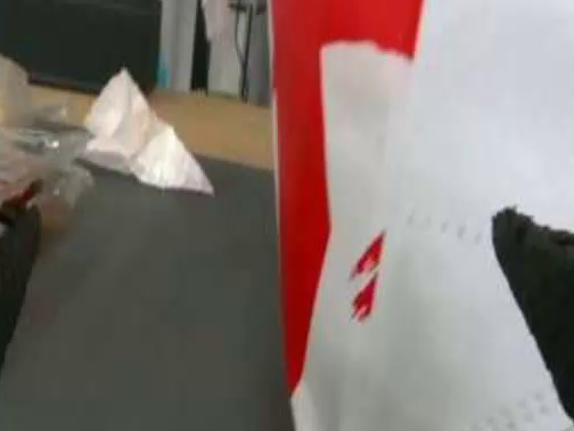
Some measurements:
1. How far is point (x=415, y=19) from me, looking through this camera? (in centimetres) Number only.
17.1
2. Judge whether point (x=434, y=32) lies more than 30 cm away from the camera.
no
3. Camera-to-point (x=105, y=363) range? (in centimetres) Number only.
25.9
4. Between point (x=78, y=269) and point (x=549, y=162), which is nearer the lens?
point (x=549, y=162)
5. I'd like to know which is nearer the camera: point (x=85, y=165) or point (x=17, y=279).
point (x=17, y=279)
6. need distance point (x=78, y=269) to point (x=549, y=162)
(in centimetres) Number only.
25.8
